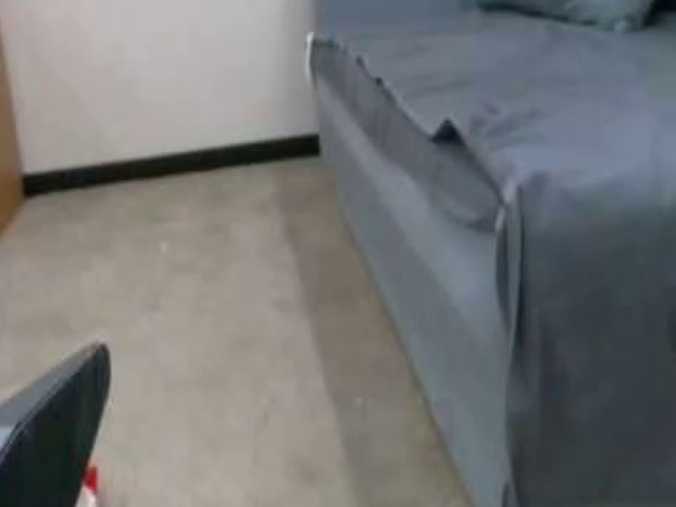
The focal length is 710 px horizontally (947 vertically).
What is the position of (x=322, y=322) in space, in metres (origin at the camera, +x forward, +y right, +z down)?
(1.183, -0.024, 0.087)

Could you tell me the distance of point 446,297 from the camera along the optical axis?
67.3 cm

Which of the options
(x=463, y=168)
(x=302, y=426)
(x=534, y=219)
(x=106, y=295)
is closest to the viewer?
(x=534, y=219)

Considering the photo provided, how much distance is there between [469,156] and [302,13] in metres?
1.445

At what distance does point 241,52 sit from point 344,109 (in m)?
0.888

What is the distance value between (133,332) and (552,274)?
2.808 ft

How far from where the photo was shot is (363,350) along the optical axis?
1098mm

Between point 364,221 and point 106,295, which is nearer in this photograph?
point 364,221

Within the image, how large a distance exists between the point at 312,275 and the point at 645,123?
78.0 cm

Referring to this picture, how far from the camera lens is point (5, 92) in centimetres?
185.7

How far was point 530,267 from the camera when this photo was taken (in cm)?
52.1

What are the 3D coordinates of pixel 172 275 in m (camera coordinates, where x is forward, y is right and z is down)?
(1.403, -0.326, 0.034)

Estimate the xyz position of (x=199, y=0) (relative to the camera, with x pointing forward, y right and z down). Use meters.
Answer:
(1.932, -0.374, -0.515)

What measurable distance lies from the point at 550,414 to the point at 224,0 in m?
1.594

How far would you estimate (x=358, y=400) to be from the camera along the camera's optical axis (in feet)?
3.220

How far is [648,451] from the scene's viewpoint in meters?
0.563

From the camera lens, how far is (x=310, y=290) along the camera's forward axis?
1.298 m

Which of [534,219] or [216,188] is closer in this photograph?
[534,219]

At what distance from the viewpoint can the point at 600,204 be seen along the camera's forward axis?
0.526 metres

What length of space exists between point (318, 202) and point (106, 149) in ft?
2.169

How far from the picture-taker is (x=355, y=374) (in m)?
1.041

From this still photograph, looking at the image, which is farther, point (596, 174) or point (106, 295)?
point (106, 295)

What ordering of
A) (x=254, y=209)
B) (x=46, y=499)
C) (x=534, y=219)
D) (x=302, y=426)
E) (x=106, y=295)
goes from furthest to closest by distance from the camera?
(x=254, y=209) → (x=106, y=295) → (x=302, y=426) → (x=534, y=219) → (x=46, y=499)
